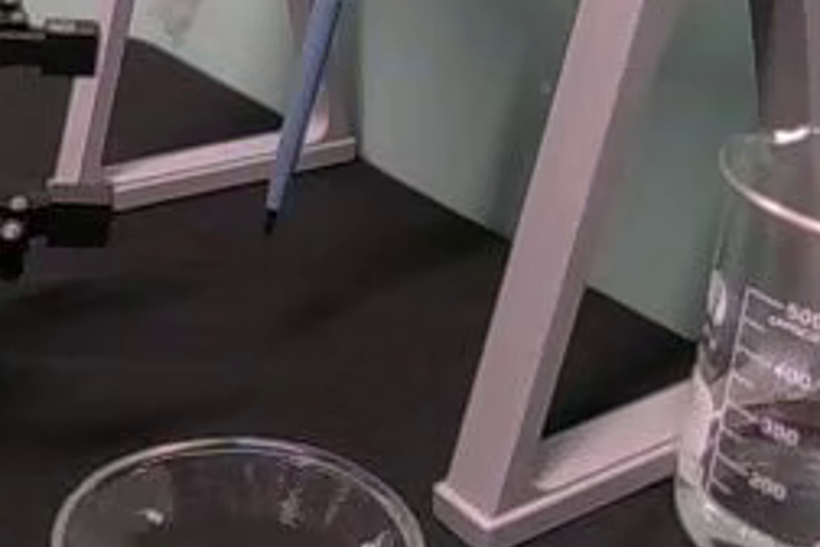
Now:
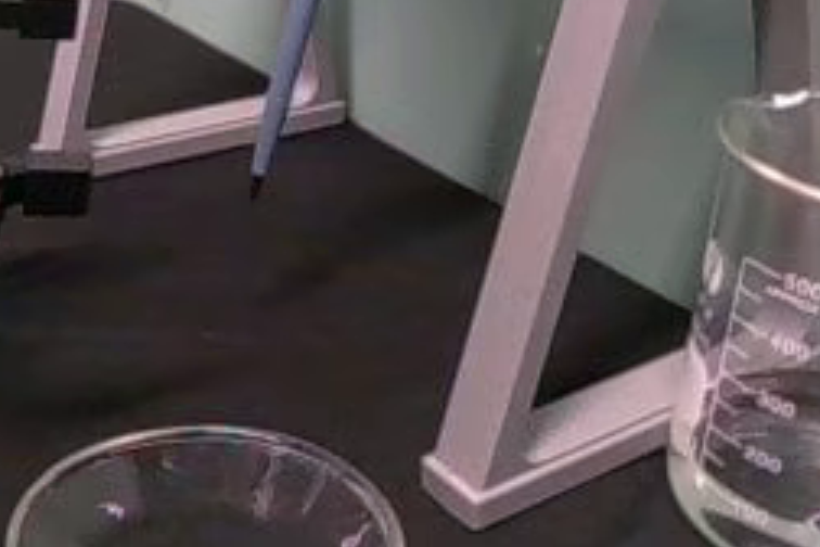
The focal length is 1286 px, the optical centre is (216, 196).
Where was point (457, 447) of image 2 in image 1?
[467, 475]
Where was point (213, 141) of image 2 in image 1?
[228, 176]
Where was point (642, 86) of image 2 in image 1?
[648, 123]
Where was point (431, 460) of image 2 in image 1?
[442, 487]
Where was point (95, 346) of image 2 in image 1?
[113, 377]
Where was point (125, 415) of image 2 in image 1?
[142, 443]
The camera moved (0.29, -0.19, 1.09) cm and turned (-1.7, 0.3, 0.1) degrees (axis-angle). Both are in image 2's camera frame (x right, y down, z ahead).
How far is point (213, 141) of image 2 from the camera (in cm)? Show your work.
Match in image 1: (228, 176)
Lens distortion: small
Corrected for the turn = (228, 176) rotated by (1.7, -0.3, -0.1) degrees = (221, 138)
Parallax in x = 221 - 213 = 8 px, too small to triangulate
Depth by eye ≈ 62.8 cm
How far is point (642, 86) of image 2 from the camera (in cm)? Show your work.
Match in image 1: (648, 123)
Lens distortion: small
Corrected for the turn = (648, 123) rotated by (1.7, -0.3, -0.1) degrees = (641, 84)
Parallax in y = 84 - 86 = -2 px, too small to triangulate
Depth by eye ≈ 49.1 cm
